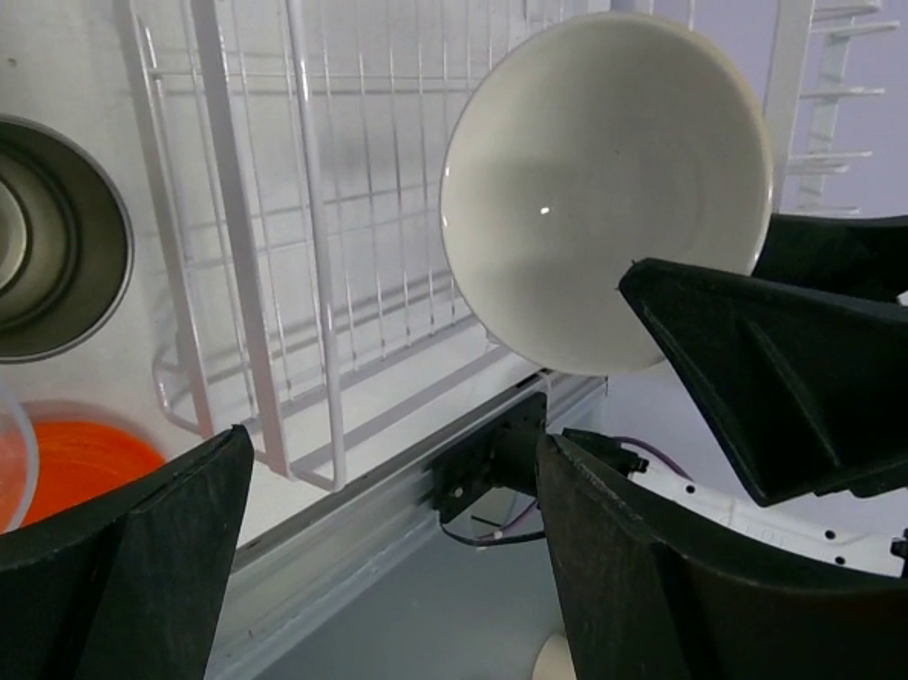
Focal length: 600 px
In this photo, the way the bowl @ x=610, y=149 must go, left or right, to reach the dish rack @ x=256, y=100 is left.
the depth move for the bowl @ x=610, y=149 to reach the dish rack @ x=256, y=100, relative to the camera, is farther
